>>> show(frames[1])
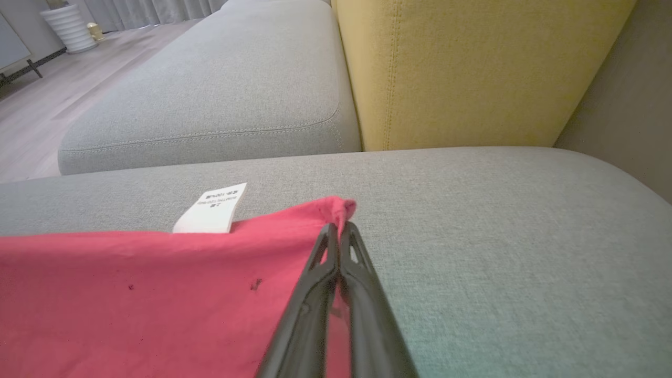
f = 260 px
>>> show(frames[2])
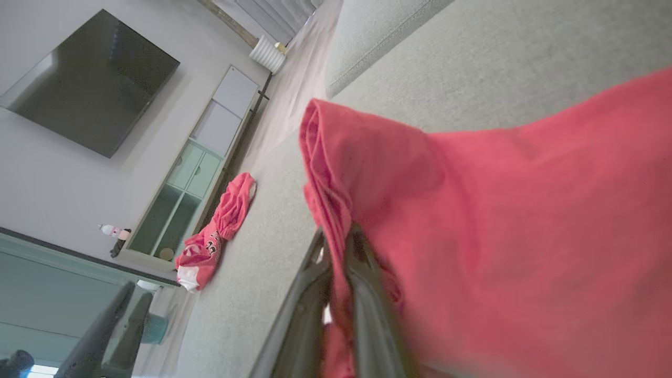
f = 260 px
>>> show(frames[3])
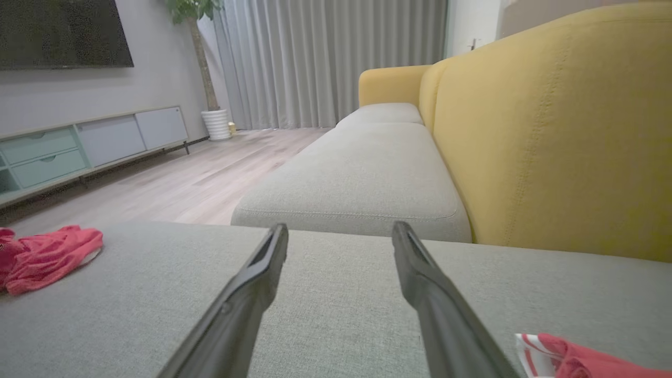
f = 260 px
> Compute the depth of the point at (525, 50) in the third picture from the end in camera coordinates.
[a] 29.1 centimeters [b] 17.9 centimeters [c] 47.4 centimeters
a
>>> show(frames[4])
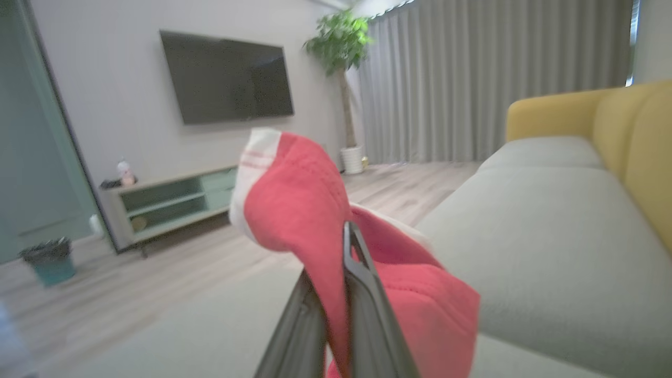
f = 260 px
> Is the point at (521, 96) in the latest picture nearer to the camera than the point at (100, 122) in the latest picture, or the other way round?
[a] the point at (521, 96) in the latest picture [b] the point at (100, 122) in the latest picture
b
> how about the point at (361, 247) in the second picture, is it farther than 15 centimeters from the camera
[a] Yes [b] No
b
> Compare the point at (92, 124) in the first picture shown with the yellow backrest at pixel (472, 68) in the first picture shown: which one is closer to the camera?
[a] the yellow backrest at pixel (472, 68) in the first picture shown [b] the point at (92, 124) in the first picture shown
a
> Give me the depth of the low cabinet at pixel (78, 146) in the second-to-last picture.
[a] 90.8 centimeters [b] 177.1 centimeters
b
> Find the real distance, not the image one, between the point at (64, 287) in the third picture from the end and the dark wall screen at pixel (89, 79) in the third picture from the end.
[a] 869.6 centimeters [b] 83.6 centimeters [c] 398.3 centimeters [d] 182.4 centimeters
d
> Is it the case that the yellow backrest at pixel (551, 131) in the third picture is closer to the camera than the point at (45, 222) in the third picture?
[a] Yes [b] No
a
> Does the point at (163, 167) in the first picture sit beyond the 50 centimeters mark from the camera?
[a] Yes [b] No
b
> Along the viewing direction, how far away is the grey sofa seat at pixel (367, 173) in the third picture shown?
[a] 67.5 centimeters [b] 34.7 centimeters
a
